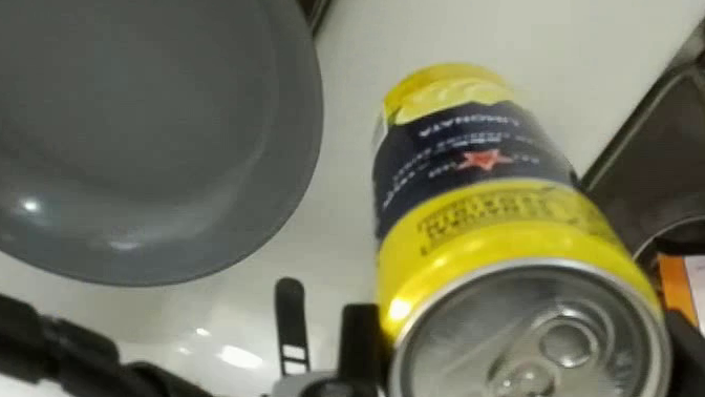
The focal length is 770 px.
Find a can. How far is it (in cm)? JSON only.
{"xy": [518, 303], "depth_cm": 14.8}
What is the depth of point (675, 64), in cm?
38.6
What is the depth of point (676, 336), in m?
0.148
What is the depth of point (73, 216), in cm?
39.5
